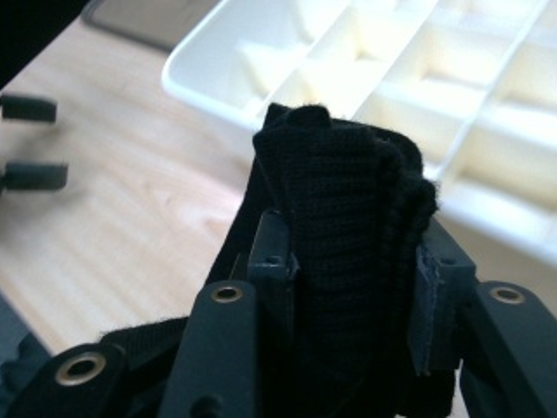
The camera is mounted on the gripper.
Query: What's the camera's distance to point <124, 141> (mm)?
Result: approx. 344 mm
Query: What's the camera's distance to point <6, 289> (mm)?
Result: approx. 305 mm
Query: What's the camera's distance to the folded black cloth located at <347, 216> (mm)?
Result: approx. 76 mm
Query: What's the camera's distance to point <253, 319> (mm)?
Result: approx. 64 mm
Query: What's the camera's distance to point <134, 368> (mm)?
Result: approx. 62 mm
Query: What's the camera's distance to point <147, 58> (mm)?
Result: approx. 394 mm
